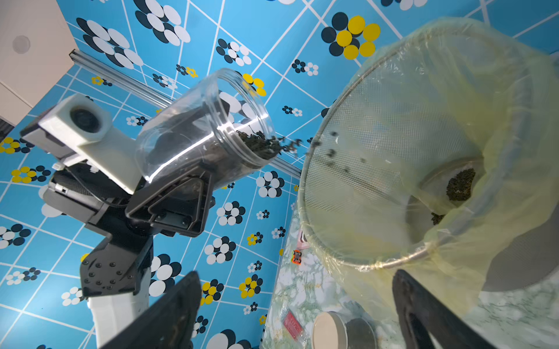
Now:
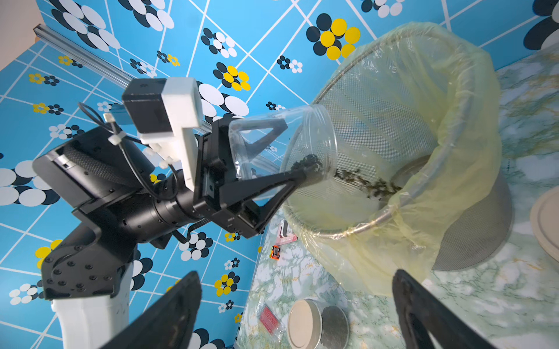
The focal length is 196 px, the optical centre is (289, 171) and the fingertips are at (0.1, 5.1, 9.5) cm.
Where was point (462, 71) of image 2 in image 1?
[514, 81]
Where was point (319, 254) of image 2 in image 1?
[344, 281]
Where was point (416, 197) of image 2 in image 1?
[458, 235]
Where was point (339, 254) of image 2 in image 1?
[366, 284]
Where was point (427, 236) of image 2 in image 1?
[470, 271]
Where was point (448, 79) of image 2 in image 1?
[494, 87]
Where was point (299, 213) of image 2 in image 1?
[321, 233]
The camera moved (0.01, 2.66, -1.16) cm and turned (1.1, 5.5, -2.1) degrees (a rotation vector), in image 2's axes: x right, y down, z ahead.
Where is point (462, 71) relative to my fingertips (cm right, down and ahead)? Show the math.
Same point in image 1: (514, 81)
Lens distortion: small, but non-square pixels can throw off triangulation
Depth ~ 15.5 cm
Right of the camera ~ 13.6 cm
Down from the camera ~ -7.4 cm
From the fingertips = (right, down, depth) - fingertips = (13.6, -7.4, 15.5) - (0.1, 5.1, 9.5) = (13.5, -12.5, 6.0) cm
Between the fingers? no
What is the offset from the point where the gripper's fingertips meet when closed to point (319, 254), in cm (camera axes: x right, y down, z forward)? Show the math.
Same point in image 1: (344, 281)
Lens distortion: small
With the camera's turn undone = (344, 281) rotated by (-1.1, -5.5, 2.1) degrees = (321, 285)
Disparity in y = 285 - 254 = 31 px
Pixels from centre = 285 - 171 = 114 px
Depth = (focal length * move down - pixels from centre * move ahead) / disparity = (196 * 2.66 - 114 * (-1.16)) / 31 = (521.36 - (-132.24)) / 31 = 653.6 / 31 = 21.1 cm
Right of the camera ~ 3.2 cm
Down from the camera ~ 8.4 cm
From the fingertips = (right, down, depth) - fingertips = (3.2, 8.4, 21.1) - (0.1, 5.1, 9.5) = (3.1, 3.3, 11.6) cm
Between the fingers? no
